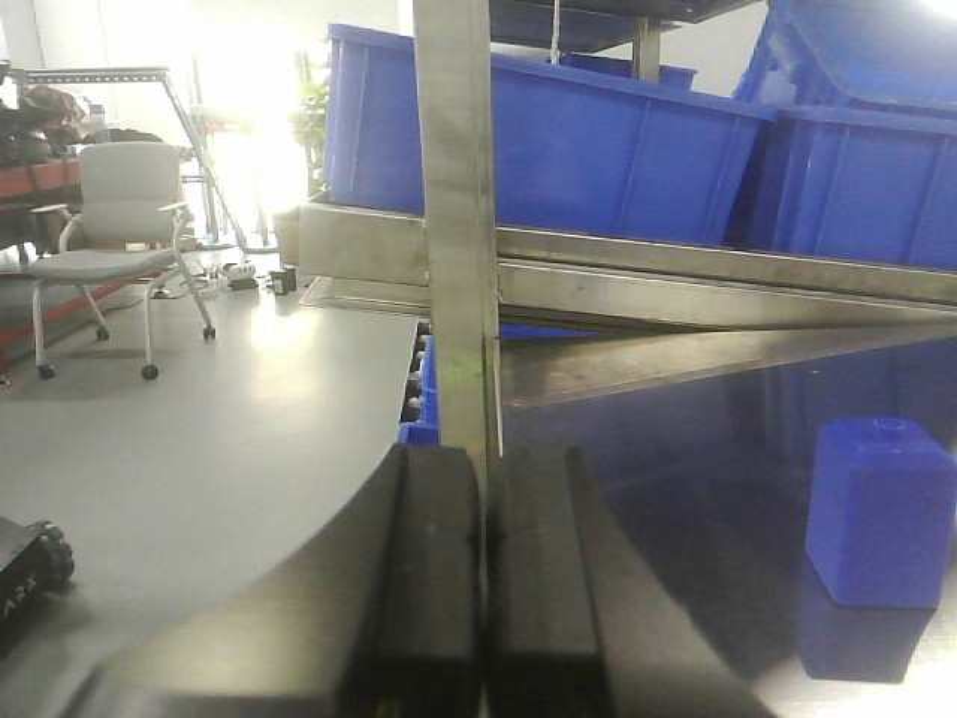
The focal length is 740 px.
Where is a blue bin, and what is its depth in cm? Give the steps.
Position in the image: (848, 183)
Endpoints: (846, 257), (861, 111)
Size in the image = sqrt((861 - 846)**2 + (257 - 111)**2) = 147 px
True size ~ 14.5 cm
Depth = focal length * true size / size in the image = 740 * 14.5 / 147 = 73.0 cm
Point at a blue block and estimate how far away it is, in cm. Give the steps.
Position in the image: (885, 479)
Endpoints: (871, 606), (894, 419)
Size in the image = sqrt((894 - 871)**2 + (606 - 419)**2) = 188 px
True size ~ 8.2 cm
Depth = focal length * true size / size in the image = 740 * 8.2 / 188 = 32.3 cm
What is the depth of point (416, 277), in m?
0.72
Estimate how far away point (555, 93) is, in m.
0.75
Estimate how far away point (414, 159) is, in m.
0.73
